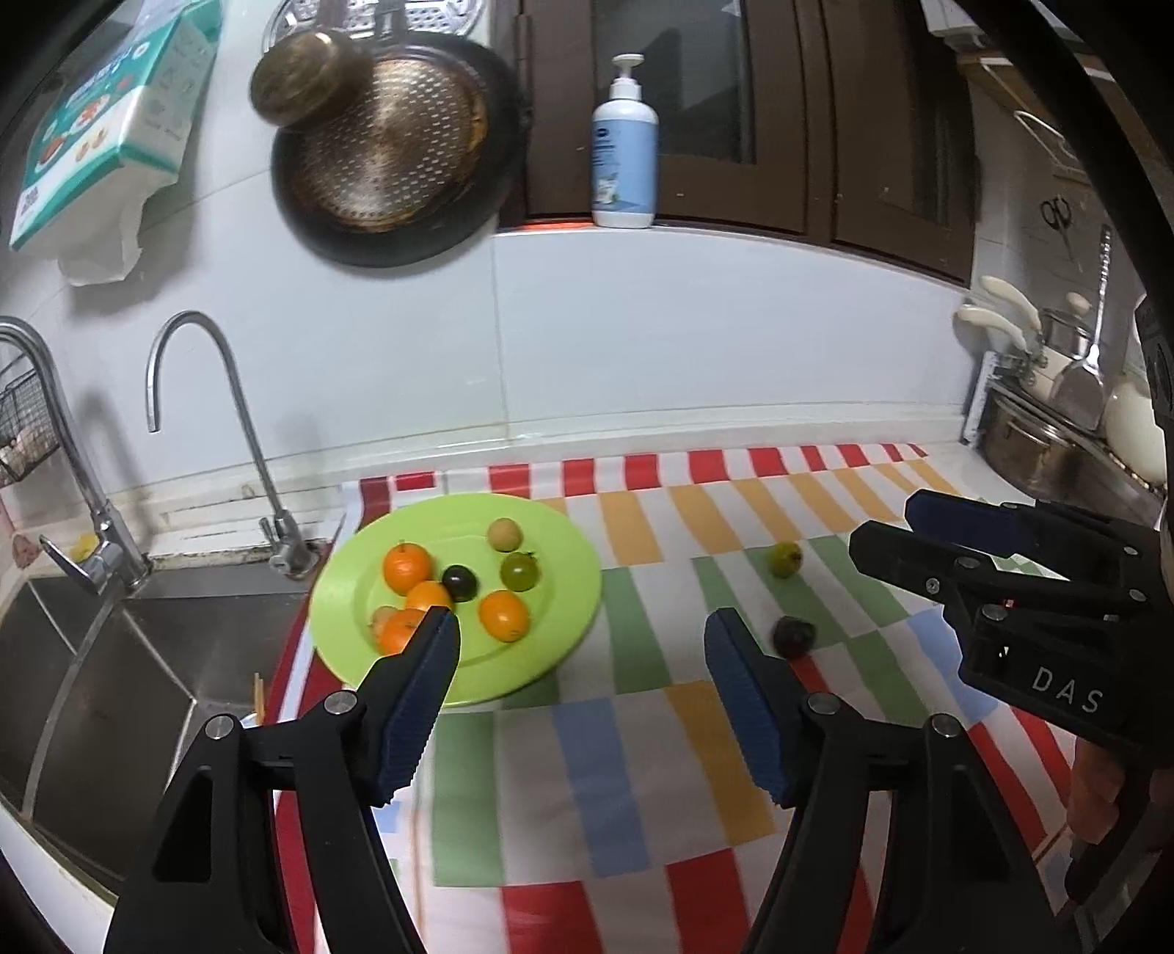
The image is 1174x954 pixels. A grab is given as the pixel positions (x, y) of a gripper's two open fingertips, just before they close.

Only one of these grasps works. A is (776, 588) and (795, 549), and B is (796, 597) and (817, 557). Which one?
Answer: A

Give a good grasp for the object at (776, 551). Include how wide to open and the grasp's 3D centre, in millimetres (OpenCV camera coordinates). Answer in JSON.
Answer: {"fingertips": [[753, 569], [813, 564]], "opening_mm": 57, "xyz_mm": [163, 55, 335]}

